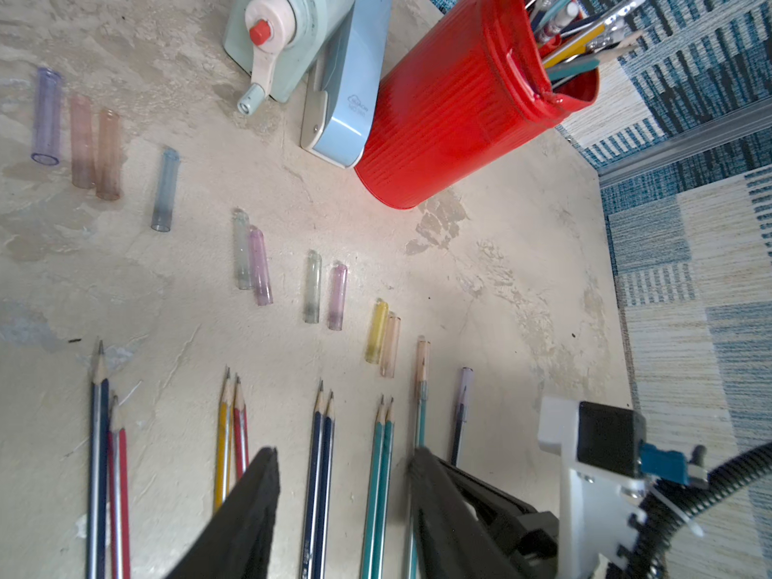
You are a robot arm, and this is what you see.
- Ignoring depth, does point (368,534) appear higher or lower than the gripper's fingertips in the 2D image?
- Lower
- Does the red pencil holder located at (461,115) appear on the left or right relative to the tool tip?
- Right
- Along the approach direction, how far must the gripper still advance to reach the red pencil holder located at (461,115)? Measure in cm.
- 17.1 centimetres
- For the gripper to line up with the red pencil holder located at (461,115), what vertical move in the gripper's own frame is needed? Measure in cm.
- Up 8.3 centimetres
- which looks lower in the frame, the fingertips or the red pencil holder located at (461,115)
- The fingertips
